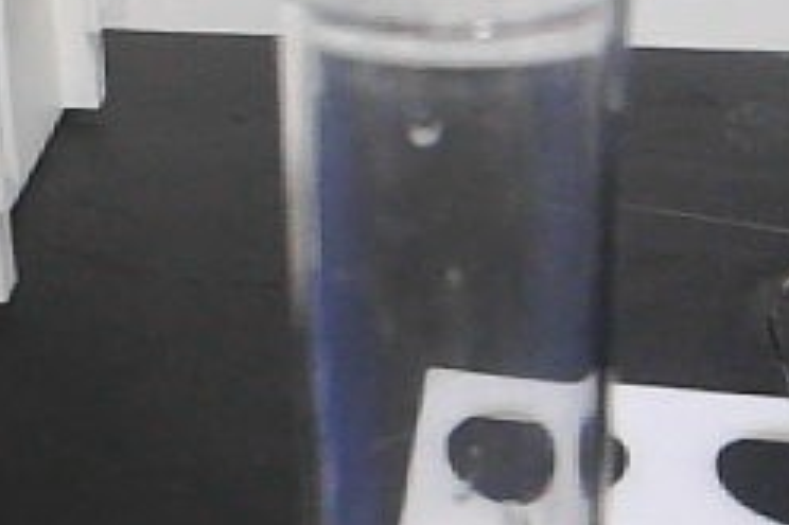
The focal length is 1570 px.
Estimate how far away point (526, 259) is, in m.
0.088
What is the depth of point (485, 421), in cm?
9.3
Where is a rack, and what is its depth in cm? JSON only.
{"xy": [660, 418], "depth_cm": 25.5}
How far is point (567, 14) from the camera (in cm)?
8.5
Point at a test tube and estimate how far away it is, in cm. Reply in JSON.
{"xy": [453, 246], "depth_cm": 8.7}
